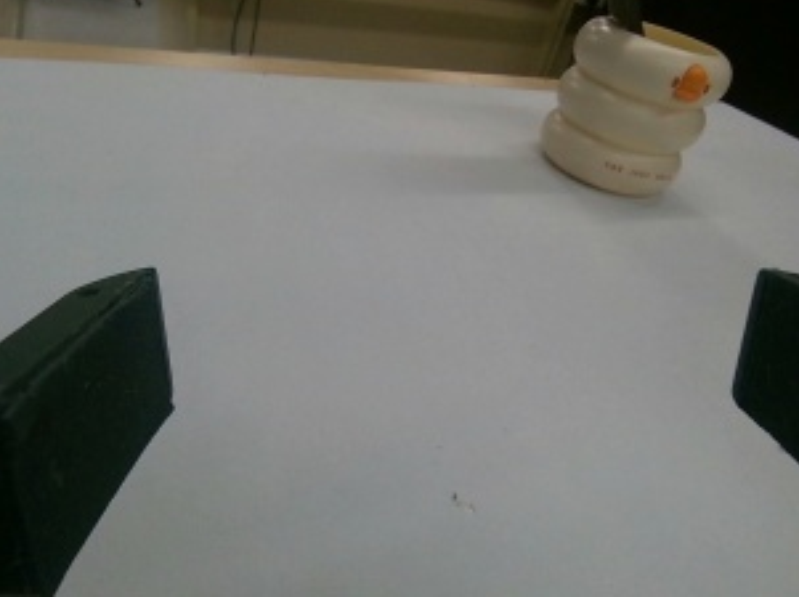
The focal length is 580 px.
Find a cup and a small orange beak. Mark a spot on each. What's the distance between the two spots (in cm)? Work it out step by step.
Cup: pixel (641, 80), depth ≈ 35.5 cm
Small orange beak: pixel (694, 83), depth ≈ 34.6 cm
Gap in the image plane ≈ 2.9 cm
Depth gap = 35.5 - 34.6 = 0.9 cm
Distance = √(gap in the image plane² + depth gap²) = √(2.9² + 0.9²) = 3.0 cm
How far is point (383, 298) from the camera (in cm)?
25.0
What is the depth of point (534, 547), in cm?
16.8
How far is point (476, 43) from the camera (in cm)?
184.0
